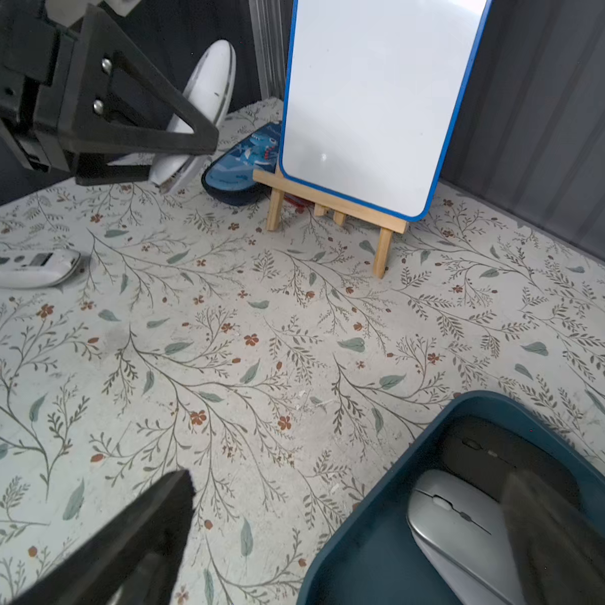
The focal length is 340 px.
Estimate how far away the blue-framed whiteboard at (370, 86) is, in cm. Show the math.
Physical size ≈ 20.8 cm
Endpoints: (288, 62), (457, 112)
Size in the image = sqrt((457 - 288)^2 + (112 - 62)^2) = 176 px
Distance = focal length * physical size / size in the image = 340 * 20.8 / 176 = 40.2 cm
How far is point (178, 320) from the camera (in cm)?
41.8
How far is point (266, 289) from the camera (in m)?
0.456
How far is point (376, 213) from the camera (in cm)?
41.6
